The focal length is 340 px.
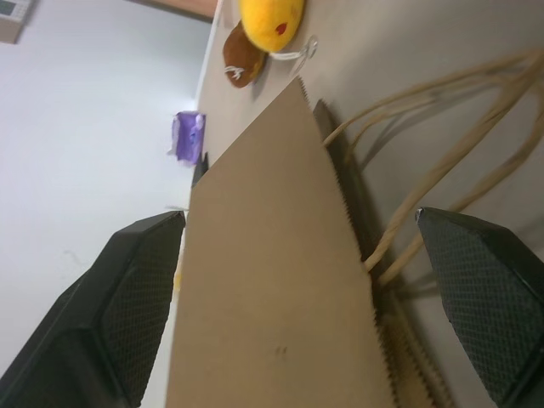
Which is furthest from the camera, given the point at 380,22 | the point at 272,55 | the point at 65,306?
the point at 272,55

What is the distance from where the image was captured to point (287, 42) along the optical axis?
305 mm

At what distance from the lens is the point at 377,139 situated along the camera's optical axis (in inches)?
6.80

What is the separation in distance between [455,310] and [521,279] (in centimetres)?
2.4

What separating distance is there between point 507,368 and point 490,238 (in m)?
0.026

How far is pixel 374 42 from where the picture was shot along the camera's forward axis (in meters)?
0.185

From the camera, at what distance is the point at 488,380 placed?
7.0 cm

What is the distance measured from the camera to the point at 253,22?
290mm

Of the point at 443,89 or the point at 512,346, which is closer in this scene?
the point at 512,346

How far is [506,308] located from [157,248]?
75 mm

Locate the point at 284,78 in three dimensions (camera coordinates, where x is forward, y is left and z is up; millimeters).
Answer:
(320, -12, 122)

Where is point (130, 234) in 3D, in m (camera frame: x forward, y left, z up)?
(0.073, 0.031, -0.006)

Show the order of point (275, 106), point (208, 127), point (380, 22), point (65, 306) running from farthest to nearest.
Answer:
point (208, 127) → point (275, 106) → point (380, 22) → point (65, 306)

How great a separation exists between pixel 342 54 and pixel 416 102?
3.51 inches

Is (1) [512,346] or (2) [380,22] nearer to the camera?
(1) [512,346]

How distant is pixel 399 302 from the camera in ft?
0.468

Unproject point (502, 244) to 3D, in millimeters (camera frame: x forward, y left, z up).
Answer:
(71, -49, -8)

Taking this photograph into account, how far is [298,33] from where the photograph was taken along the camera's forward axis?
0.297 metres

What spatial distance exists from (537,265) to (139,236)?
0.266ft

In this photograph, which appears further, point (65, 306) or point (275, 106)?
point (275, 106)

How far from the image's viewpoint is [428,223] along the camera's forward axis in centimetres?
9.6

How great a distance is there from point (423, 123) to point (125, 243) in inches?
5.04

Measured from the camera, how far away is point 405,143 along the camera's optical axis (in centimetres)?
15.3
